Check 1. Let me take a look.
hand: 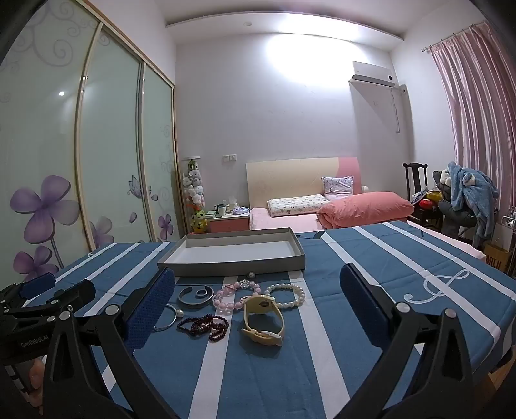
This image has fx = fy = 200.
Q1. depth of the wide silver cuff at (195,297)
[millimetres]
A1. I'd say 328 mm.

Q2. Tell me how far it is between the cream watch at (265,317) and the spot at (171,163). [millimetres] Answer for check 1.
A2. 2361 mm or so.

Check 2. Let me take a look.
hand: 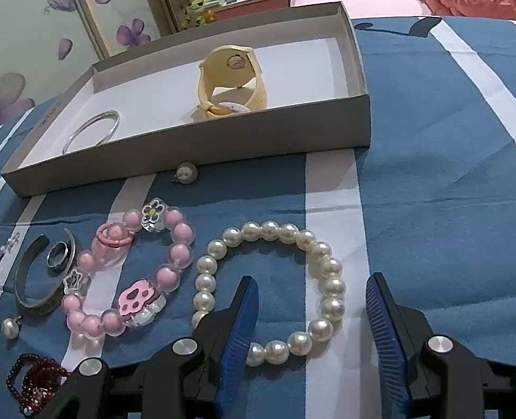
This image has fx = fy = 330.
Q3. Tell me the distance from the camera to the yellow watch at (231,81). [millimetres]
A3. 252 mm or so.

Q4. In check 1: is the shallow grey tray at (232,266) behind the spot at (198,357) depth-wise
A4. yes

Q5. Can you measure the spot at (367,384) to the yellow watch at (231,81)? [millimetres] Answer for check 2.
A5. About 232 mm, straight-line.

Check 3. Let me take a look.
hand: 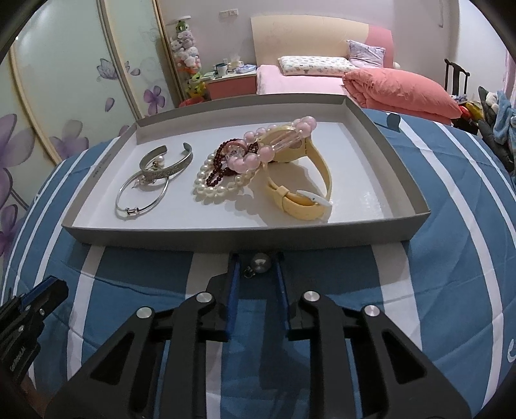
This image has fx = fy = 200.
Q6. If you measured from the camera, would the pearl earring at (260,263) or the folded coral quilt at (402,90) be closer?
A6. The nearer one is the pearl earring.

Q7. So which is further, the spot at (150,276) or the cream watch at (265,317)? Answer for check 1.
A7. The spot at (150,276), by depth.

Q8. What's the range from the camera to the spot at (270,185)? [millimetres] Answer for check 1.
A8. 2408 mm.

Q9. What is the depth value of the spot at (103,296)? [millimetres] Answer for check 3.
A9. It's 119 mm away.

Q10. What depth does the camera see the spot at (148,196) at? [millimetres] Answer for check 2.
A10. The camera is 205 mm from the spot at (148,196).

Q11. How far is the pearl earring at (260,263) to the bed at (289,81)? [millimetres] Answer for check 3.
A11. Around 1481 mm, point to point.

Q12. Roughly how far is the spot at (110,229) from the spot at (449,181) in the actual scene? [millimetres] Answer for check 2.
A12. Around 191 mm.

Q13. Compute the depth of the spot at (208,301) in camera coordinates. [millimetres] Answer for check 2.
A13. 140 mm, roughly.

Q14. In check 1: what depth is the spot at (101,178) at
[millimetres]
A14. Roughly 1029 mm from the viewpoint.

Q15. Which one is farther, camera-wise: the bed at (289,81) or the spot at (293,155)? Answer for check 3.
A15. My answer is the bed at (289,81).

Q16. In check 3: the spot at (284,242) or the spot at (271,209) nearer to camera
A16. The spot at (284,242), by the look of it.

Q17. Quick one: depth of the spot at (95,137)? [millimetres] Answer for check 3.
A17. About 823 mm.

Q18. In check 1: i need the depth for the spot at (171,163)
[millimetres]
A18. 2244 mm, roughly.

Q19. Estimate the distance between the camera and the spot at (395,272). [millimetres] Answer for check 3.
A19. Somewhere near 110 mm.

